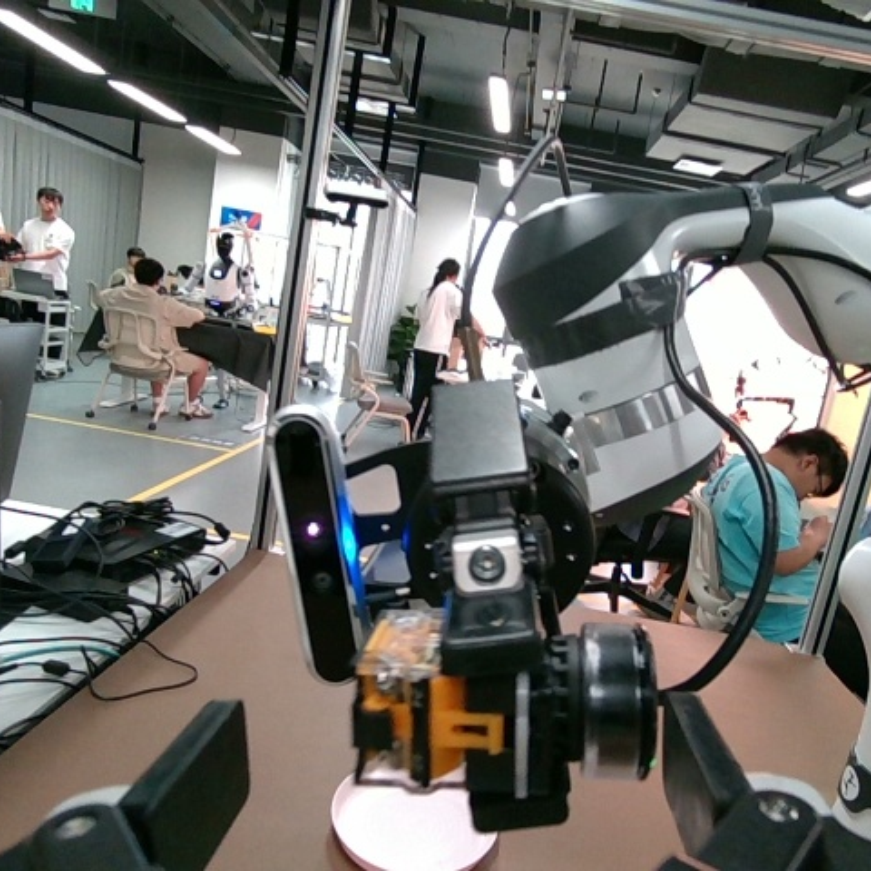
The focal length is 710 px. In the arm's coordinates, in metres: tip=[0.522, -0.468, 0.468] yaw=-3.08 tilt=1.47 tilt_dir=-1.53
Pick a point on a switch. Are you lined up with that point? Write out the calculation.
Switch: pixel (459, 717)
Where the gripper would land, going straight down: (458, 709)
Error right in the image: about 0.001 m
Error up in the image: about -0.006 m
Image right, in the arm's axes = (cos(yaw), sin(yaw)) = (cos(-3.08), sin(-3.08)) = (-0.998, -0.062)
Image up, in the arm's axes = (-sin(yaw), cos(yaw)) = (0.062, -0.998)
Move = error right * image right + error up * image up = 0.001 * (-0.998, -0.062) + (-0.006) * (0.062, -0.998) = (-0.001, 0.006) m
Goal = tip + move = (0.522, -0.468) + (-0.001, 0.006) = (0.521, -0.462) m
Distance to move = sqrt((-0.001)^2 + 0.006^2) = 0.006 m
Lined up (within 0.02 m)? 0.006 < 0.02, so yes
